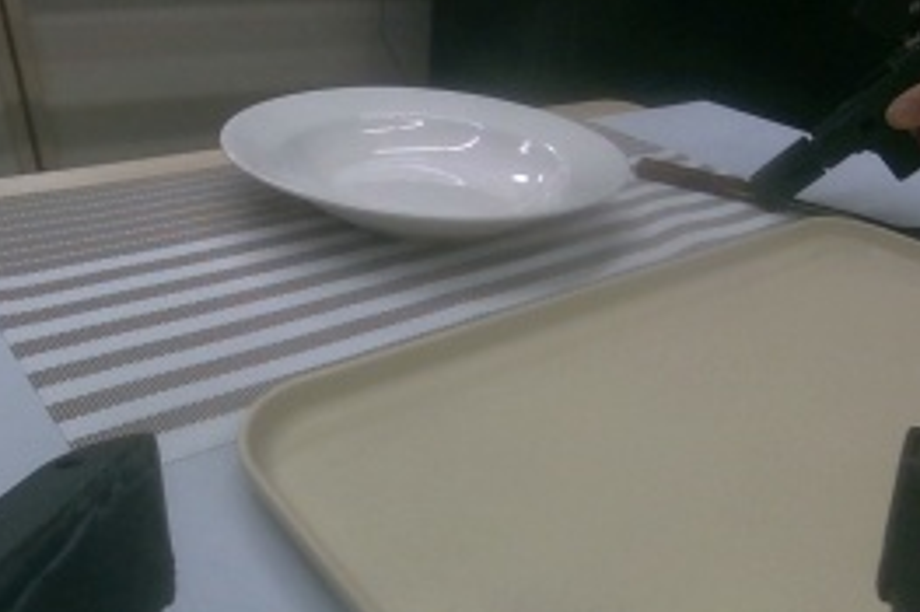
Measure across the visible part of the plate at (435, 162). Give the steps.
True span ≈ 19.9 cm
Opposite edges: (236, 162), (624, 162)
Apparent span = 624 - 236 = 388 px
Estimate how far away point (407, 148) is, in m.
0.455
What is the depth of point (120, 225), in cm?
36.3
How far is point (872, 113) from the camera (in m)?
0.400
